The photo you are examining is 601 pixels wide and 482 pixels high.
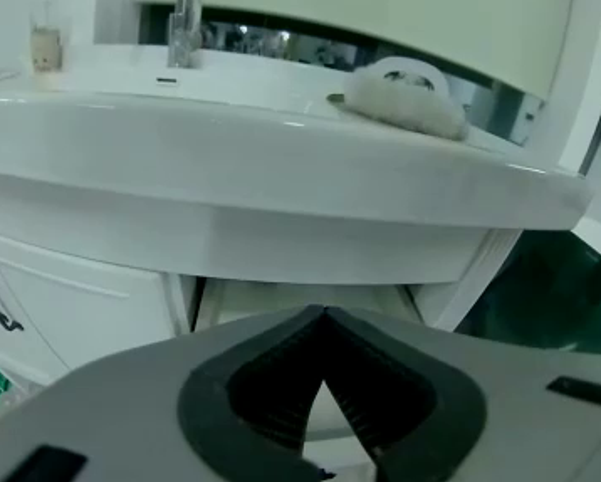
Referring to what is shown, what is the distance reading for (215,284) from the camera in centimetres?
30.5

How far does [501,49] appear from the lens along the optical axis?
53.2 cm

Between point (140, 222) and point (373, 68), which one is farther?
point (373, 68)

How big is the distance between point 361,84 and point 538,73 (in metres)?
0.943

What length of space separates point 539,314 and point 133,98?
1115mm

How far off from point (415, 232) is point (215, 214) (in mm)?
156

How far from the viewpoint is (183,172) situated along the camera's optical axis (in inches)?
4.48

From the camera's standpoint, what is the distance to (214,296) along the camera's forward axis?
296 mm

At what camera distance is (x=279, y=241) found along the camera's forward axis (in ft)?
0.628

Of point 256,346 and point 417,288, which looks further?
point 417,288

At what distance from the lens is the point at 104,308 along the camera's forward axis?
0.235 meters

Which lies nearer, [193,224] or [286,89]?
[193,224]

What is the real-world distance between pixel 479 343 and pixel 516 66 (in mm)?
1055

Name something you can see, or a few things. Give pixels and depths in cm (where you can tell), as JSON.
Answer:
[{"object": "white vanity counter", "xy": [200, 170], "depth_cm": 11.4}, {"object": "pale drawer", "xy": [301, 303]}, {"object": "faucet", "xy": [180, 36], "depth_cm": 33.4}]

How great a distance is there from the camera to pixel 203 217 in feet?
0.564

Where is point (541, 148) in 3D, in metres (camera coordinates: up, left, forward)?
(0.320, -0.963, 0.711)

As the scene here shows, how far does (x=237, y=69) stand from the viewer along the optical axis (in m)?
0.410

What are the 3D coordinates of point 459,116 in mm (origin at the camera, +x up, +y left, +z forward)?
(150, -202, 257)
